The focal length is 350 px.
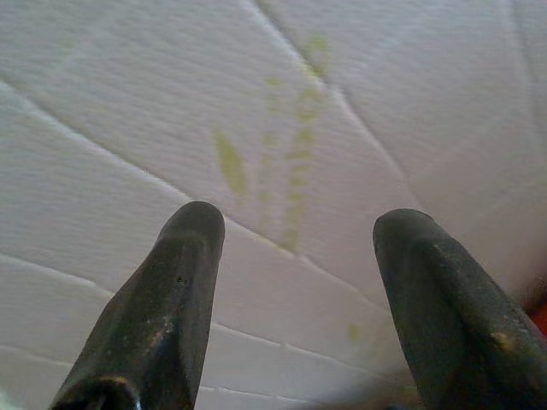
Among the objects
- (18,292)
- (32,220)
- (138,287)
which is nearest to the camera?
(138,287)

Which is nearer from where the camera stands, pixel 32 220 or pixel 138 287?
pixel 138 287

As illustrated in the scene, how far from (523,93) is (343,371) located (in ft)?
1.301

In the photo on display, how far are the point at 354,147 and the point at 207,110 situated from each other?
9.6 cm

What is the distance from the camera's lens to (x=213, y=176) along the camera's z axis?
21.1cm

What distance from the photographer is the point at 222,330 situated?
0.326m

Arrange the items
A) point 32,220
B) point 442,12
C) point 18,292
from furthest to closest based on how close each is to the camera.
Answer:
point 18,292 → point 32,220 → point 442,12

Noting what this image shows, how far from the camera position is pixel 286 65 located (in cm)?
17.6

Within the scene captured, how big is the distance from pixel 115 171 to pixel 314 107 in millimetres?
119

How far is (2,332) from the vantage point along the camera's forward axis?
262 millimetres

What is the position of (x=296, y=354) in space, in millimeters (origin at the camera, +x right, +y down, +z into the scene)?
(27, 174, 399)

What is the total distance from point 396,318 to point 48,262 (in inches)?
8.98

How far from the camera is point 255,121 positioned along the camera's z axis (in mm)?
193

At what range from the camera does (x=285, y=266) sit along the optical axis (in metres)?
0.284

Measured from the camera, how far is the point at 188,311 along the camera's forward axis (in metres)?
0.062

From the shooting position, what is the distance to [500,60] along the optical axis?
0.202 m

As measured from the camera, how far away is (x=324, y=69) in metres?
0.182

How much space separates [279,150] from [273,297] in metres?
0.152

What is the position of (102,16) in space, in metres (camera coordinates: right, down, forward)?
(-0.072, -0.080, 0.143)

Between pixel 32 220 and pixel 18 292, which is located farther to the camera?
pixel 18 292

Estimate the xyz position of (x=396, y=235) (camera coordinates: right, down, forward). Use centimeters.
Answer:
(3.2, 0.8, 8.8)

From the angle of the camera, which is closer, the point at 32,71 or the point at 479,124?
the point at 32,71

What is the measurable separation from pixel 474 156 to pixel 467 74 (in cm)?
7.1
